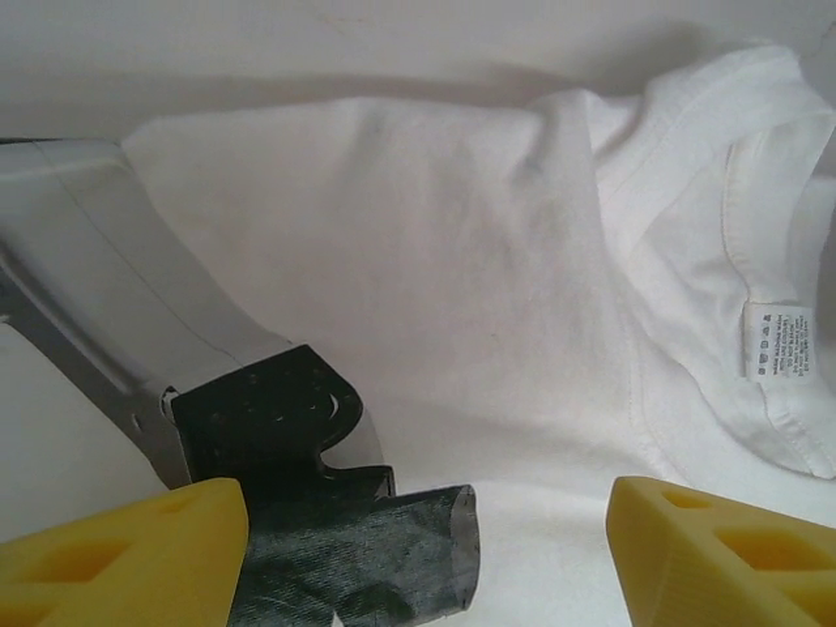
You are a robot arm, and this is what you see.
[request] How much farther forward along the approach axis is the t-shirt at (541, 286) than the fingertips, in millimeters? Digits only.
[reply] 97
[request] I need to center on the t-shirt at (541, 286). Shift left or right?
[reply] right
